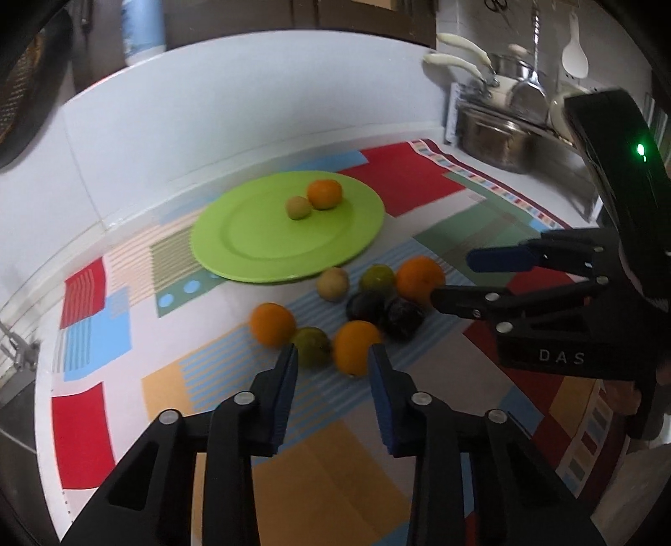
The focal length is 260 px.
Compared with 5 cm, is the tan fruit near (x=333, y=283) narrower? -> yes
Could you work out how the green plate near (x=251, y=248) must move to reach the tan fruit near (x=333, y=283), in terms of the camera's left/right, up/down and forward/back? In cm, please. Count right and up and forward as positive. -> [8.4, -3.6, -5.7]
To get to the green plate near (x=251, y=248), must the largest move right or left in the picture? -> left
Toward which side of the frame must the orange near (x=355, y=346) be moved to get to the green plate near (x=251, y=248)? Say left or right. -> left
To end up at the green plate near (x=251, y=248), does the orange near (x=355, y=346) have to move farther from the camera or closer to it? -> farther
What horizontal direction, left or right, takes the largest to the small yellowish fruit near (x=297, y=207) in this picture? -> left
To land on the orange near (x=355, y=346), should the small yellowish fruit near (x=297, y=207) move up or down on screen? -> down
Does the small yellowish fruit near (x=297, y=207) lie closer to the camera than the largest, or farther from it? -> farther
